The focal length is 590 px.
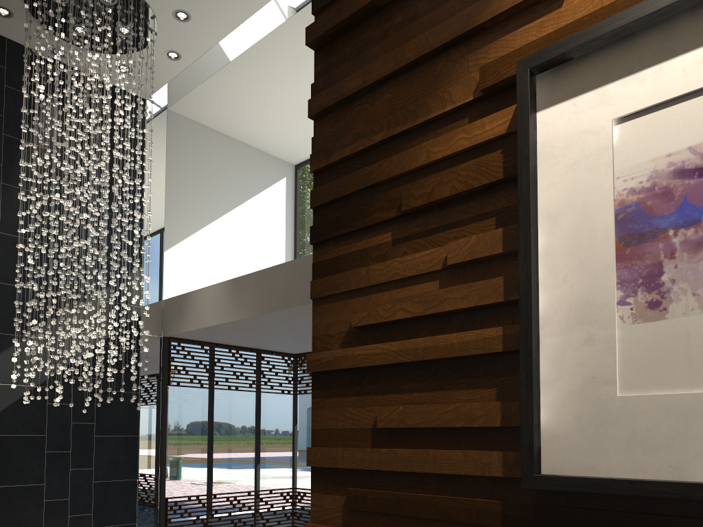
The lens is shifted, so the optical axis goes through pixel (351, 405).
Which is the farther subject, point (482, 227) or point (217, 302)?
point (217, 302)

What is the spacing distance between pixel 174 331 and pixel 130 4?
140 inches

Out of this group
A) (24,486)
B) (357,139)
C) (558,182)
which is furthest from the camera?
(24,486)

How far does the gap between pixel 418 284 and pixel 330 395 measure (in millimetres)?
350

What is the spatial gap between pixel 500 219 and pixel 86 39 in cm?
682

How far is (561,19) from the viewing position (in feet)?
3.49

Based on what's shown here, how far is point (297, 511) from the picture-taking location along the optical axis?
937 cm

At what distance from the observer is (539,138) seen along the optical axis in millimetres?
1054

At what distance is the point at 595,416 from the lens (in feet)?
3.17

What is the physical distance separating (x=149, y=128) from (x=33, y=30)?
5.37 ft

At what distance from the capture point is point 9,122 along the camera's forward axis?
21.8 ft

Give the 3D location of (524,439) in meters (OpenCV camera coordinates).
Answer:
(0.30, 0.06, 1.02)

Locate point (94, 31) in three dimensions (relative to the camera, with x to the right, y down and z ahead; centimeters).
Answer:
(-251, -365, 577)

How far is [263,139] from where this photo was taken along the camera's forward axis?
8898mm

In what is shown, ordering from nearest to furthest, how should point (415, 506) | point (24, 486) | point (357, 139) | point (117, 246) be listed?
1. point (415, 506)
2. point (357, 139)
3. point (117, 246)
4. point (24, 486)

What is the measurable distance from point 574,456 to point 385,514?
46 cm

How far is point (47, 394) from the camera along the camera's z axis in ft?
20.9

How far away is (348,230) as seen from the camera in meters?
1.41

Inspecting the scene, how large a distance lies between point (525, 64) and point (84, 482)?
7157 mm

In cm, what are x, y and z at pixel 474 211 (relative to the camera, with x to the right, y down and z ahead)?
(24, -39, 118)

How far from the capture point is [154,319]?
308 inches

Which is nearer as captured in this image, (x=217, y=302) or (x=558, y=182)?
(x=558, y=182)

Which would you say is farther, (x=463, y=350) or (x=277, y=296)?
(x=277, y=296)
